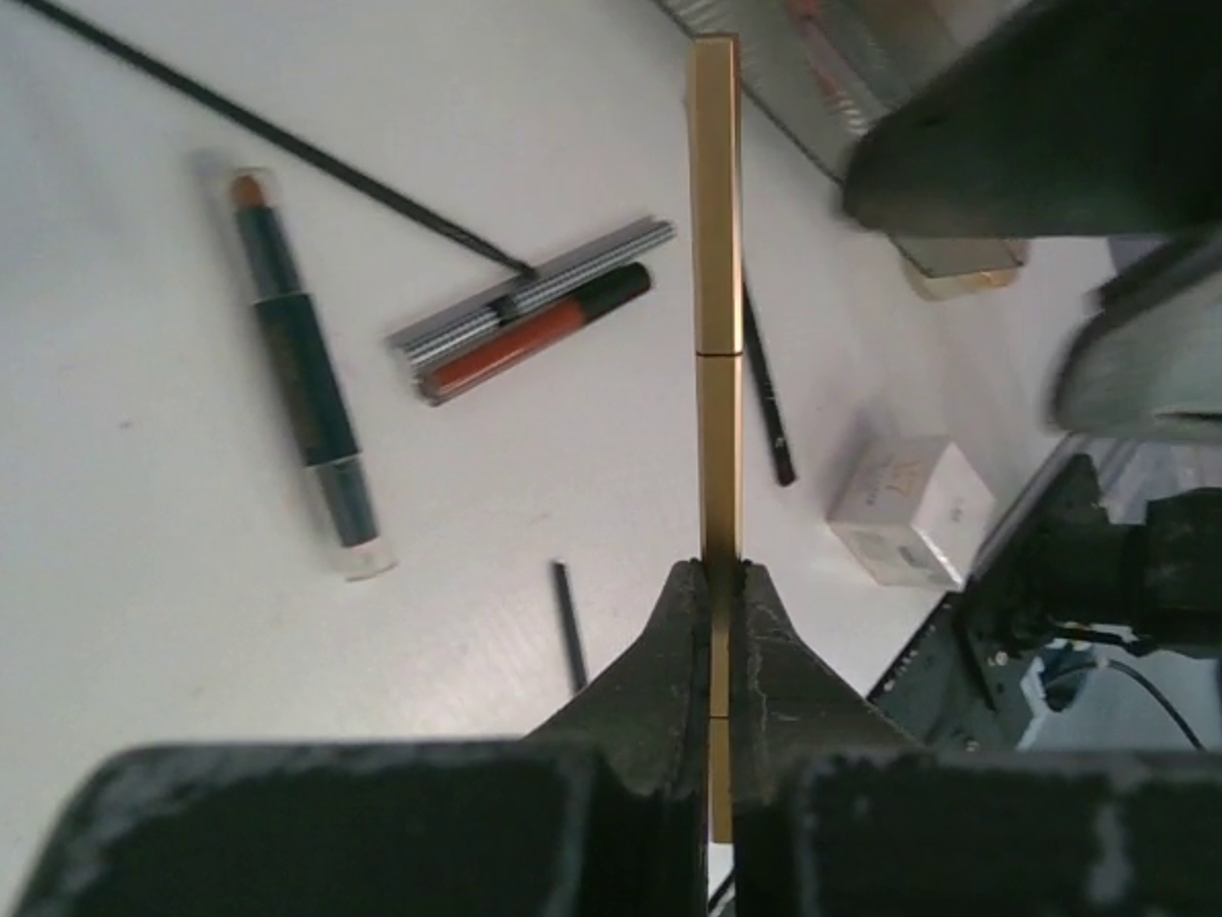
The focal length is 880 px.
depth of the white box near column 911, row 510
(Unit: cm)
40.8 centimetres
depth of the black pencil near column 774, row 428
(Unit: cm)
40.6 centimetres
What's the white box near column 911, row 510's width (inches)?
2.8 inches
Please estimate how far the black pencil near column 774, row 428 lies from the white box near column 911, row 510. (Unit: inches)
2.9 inches
